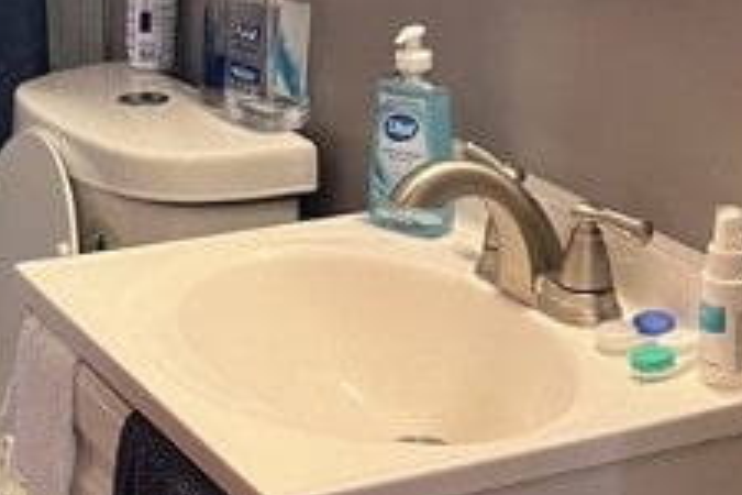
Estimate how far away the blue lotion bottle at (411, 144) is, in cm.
173.3
